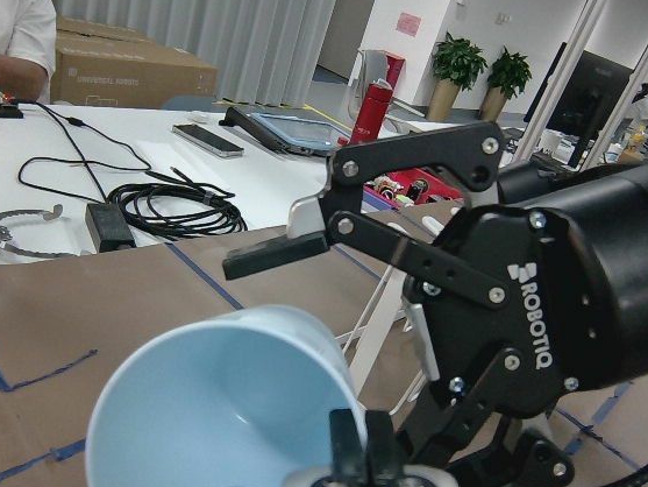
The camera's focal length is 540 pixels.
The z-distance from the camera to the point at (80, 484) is 37 centimeters.
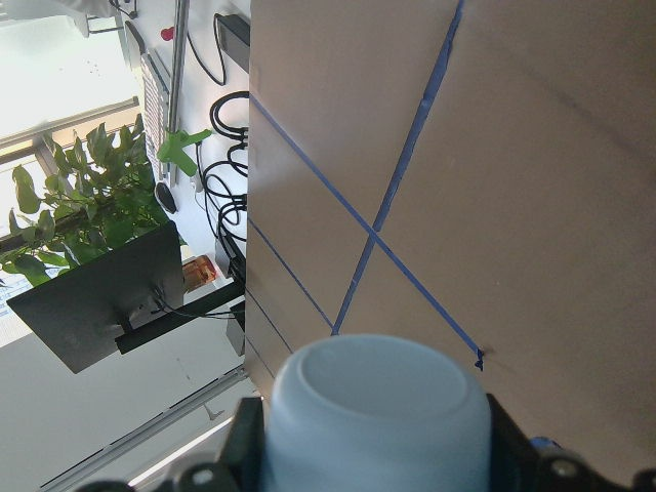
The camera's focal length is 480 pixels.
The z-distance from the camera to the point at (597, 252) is 29 centimeters.
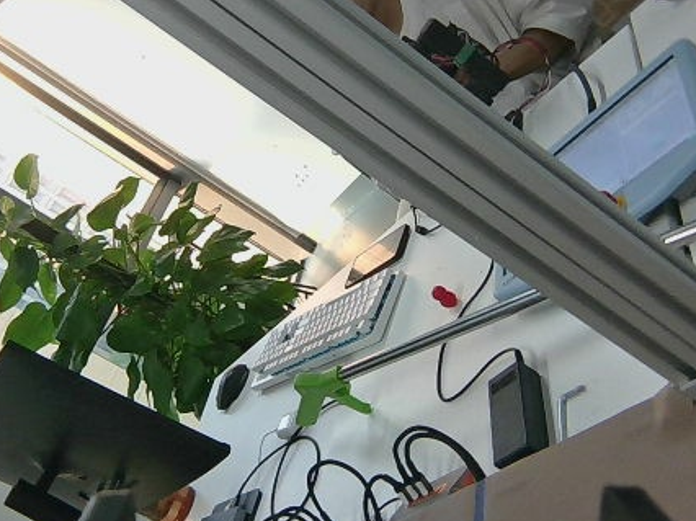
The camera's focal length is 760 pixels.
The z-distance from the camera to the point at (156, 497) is 111 centimeters.
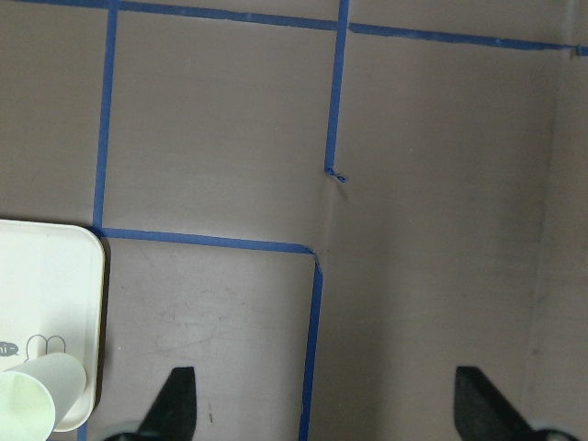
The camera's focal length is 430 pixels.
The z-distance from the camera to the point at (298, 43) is 45 centimeters.
